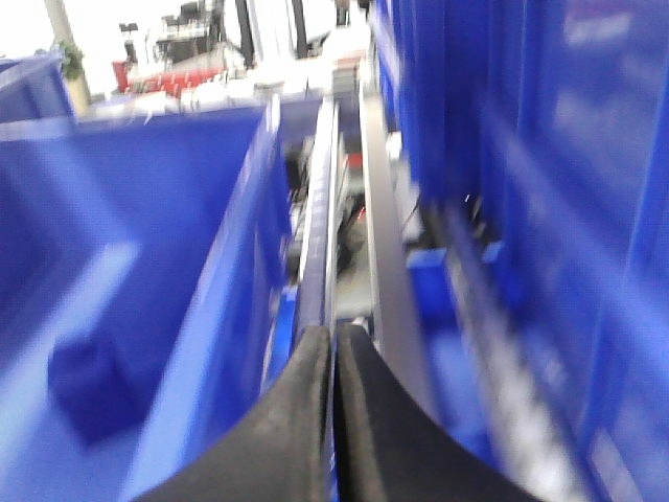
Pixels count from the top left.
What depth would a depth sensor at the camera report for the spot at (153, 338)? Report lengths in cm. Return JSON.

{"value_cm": 48.6}

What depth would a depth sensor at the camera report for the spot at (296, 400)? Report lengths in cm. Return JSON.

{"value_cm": 8.3}

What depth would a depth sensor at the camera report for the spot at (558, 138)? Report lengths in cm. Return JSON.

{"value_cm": 35.8}

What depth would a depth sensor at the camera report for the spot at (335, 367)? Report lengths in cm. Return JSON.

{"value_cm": 9.8}

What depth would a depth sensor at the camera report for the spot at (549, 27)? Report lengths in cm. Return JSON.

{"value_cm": 35.5}

